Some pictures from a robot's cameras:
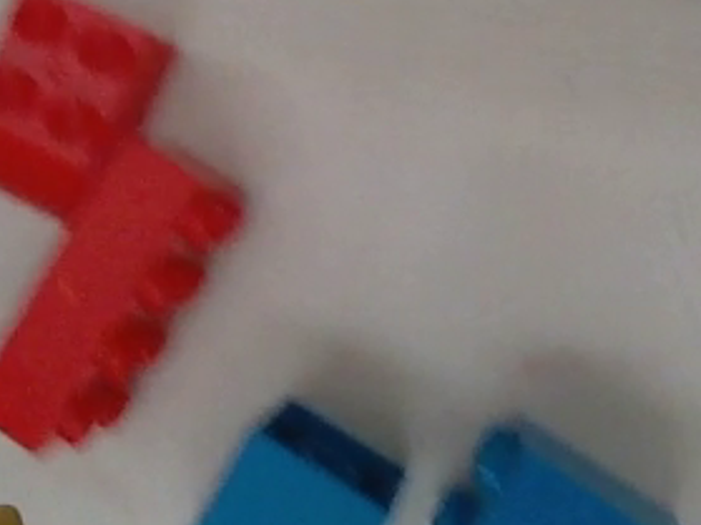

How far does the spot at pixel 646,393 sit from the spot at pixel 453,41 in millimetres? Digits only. 85
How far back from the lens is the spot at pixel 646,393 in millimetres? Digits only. 207
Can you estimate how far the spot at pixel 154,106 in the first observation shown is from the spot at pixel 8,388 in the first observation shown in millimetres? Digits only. 68
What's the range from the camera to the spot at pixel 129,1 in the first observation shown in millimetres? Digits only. 221
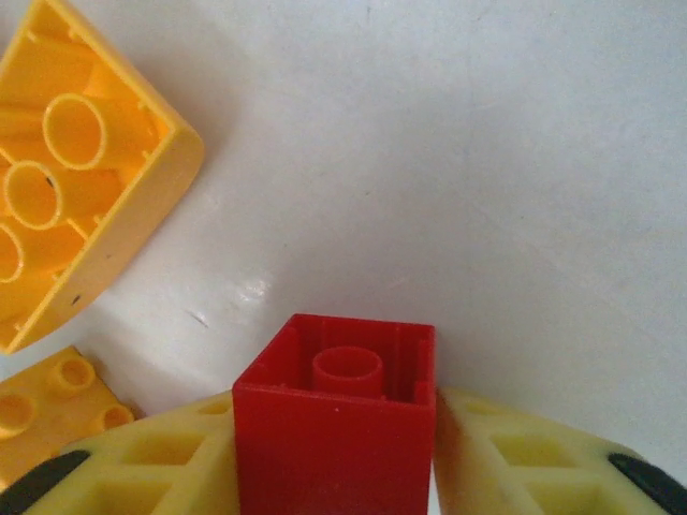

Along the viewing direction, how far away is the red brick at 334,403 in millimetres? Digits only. 65
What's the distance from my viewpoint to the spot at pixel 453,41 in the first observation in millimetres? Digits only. 210
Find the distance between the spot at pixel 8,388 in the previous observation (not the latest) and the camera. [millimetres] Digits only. 197
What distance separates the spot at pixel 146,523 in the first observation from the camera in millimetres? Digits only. 226
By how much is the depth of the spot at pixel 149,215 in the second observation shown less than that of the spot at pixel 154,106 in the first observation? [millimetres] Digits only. 135
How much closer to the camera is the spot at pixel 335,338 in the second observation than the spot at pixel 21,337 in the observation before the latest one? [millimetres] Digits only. 106
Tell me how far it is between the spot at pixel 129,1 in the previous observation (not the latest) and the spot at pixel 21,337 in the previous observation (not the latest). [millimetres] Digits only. 79
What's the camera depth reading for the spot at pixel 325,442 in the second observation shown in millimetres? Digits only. 67
